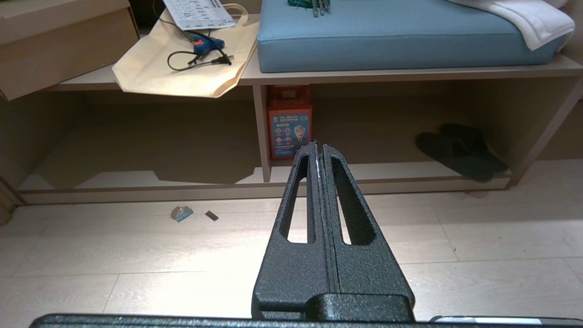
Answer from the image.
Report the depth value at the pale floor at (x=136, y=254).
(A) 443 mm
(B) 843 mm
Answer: B
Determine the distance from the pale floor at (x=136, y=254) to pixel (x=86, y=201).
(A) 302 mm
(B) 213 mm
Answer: A
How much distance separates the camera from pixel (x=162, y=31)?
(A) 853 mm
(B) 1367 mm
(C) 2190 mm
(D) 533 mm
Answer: A
